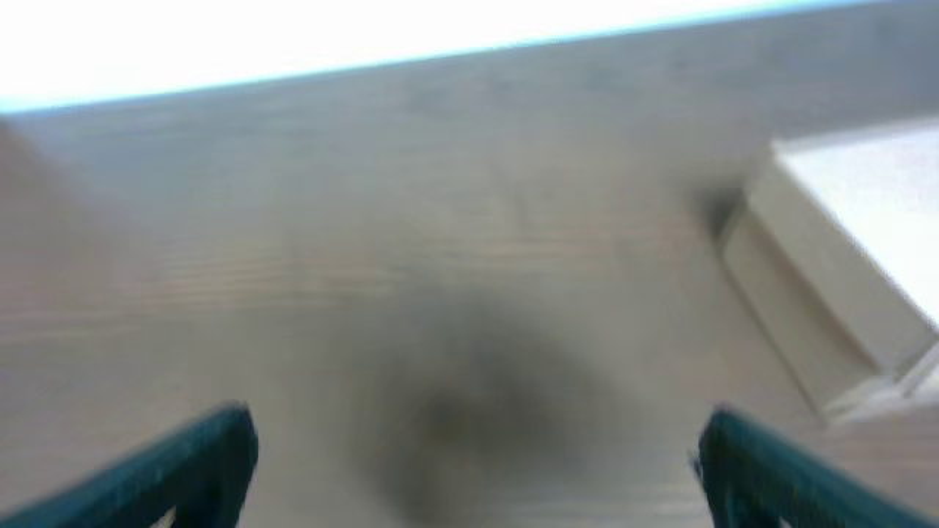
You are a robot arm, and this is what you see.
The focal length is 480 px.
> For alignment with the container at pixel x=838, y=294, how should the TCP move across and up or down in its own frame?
right: 19.3 cm, down: 5.1 cm
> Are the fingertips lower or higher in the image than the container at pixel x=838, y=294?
lower
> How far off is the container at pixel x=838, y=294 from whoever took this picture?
24.9 cm
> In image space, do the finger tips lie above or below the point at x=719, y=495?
above
